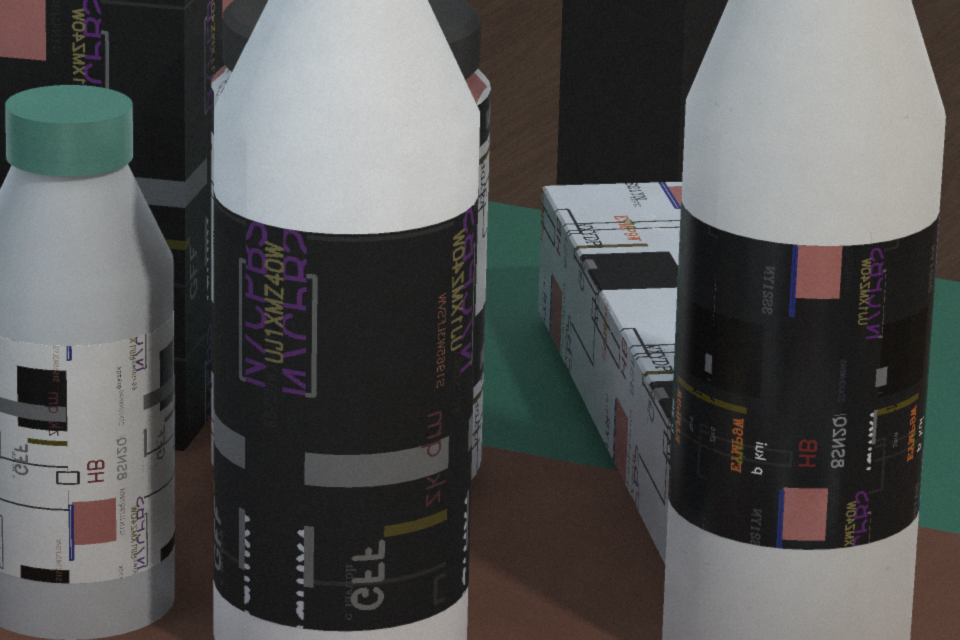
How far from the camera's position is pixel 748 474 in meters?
0.930

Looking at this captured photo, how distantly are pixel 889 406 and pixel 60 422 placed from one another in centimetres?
19.5

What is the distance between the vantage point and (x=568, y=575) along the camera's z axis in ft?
3.325

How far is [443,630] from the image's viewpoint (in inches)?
37.73

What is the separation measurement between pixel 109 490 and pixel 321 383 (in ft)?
0.228

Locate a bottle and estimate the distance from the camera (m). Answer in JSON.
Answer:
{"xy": [83, 374], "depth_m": 0.947}

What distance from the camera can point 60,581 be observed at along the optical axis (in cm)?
96.6

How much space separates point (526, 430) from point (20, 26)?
0.181m

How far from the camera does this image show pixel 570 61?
8.543 feet

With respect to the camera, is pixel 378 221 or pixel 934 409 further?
pixel 934 409

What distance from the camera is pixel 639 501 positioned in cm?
104.9

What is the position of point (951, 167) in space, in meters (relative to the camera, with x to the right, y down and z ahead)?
(0.438, -0.142, 3.726)

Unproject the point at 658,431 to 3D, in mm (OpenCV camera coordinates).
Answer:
(45, 28, 1021)

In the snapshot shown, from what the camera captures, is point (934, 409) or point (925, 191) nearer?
point (925, 191)

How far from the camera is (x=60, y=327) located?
943mm

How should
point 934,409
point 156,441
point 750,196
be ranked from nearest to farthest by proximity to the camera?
point 750,196, point 156,441, point 934,409

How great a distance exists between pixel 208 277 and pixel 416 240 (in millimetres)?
183

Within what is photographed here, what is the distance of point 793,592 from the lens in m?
0.937
